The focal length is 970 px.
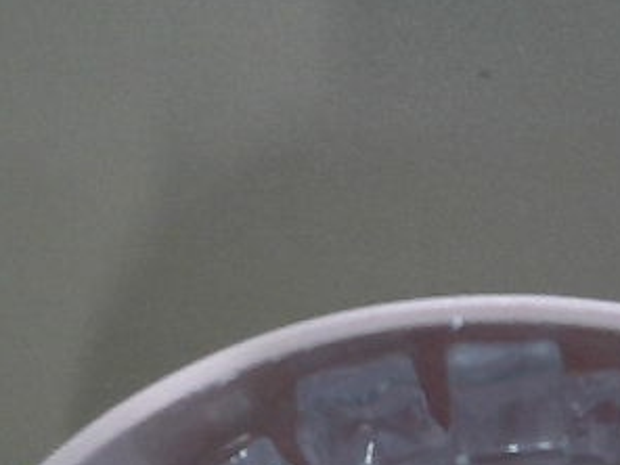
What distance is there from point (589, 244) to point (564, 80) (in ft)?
0.12

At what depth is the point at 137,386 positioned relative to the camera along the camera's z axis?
239 mm

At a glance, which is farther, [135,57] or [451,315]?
[135,57]

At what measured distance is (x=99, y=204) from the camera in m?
0.24

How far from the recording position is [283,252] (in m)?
0.23

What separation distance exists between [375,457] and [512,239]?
7.1 cm

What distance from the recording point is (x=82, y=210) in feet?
0.79

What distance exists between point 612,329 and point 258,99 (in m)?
0.13

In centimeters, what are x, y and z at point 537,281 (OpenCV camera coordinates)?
(5.2, 1.1, 22.0)

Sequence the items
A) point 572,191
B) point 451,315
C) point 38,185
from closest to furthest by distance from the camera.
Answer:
point 451,315, point 572,191, point 38,185

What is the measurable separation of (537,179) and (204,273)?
0.08 meters

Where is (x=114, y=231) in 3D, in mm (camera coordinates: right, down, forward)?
(-48, 0, 238)

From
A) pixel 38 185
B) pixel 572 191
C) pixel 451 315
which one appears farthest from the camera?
pixel 38 185

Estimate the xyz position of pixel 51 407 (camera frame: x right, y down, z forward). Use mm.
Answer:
(-64, 44, 243)

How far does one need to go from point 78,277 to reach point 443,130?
0.10 meters

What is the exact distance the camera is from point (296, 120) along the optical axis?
22.9cm

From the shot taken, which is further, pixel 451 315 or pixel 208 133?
pixel 208 133

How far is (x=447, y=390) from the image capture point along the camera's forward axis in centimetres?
16.8

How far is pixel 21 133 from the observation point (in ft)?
0.80

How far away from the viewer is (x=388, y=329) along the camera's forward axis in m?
0.13

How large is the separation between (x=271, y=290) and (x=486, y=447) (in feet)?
0.26

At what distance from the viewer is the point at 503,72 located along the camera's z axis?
8.65 inches
